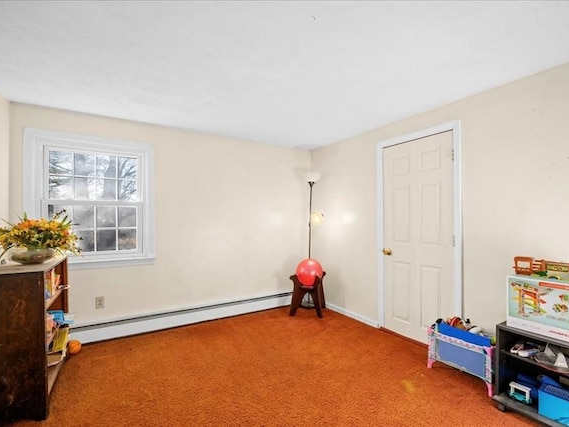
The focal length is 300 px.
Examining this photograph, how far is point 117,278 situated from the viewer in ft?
10.8

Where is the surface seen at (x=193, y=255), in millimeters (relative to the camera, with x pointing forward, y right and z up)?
(3713, -1112, -517)

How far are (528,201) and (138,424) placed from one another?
10.2ft

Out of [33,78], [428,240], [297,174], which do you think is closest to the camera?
[33,78]

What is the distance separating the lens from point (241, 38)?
178 centimetres

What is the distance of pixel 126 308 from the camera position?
332 centimetres

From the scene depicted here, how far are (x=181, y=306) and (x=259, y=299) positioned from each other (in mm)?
1022

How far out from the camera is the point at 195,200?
3730 mm

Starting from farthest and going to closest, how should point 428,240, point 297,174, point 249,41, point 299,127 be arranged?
point 297,174, point 299,127, point 428,240, point 249,41

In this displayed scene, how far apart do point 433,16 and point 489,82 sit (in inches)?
43.7

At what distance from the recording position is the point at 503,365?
2008 millimetres

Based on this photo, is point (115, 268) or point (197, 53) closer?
point (197, 53)

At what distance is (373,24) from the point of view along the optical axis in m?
1.62

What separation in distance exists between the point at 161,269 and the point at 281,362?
5.86 ft

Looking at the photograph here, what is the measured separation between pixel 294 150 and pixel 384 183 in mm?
1614

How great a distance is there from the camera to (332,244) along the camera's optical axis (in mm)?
4129

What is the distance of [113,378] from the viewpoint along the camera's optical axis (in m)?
2.43

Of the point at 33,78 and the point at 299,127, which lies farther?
the point at 299,127

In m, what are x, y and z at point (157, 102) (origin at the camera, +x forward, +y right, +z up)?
(2.80, -1.17, 1.02)

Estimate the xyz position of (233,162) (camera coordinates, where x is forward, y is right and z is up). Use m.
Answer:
(3.99, -0.67, 0.68)

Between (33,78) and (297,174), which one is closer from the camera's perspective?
(33,78)

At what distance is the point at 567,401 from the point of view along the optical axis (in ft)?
5.45

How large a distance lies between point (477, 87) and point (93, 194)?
12.6 ft
